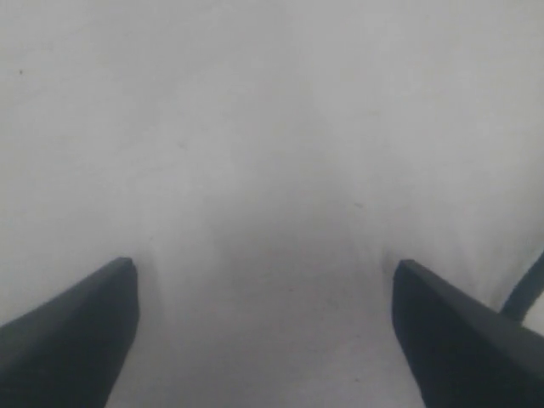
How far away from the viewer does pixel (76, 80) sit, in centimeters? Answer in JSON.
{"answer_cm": 15.0}
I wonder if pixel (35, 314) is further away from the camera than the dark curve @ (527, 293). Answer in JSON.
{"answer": false}
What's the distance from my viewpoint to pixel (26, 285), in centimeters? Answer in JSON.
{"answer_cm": 14.1}
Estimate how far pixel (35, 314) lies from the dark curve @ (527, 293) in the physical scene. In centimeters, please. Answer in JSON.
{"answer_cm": 13.7}
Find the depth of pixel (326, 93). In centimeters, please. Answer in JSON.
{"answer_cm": 14.8}
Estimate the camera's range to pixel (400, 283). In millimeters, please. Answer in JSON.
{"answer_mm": 117}
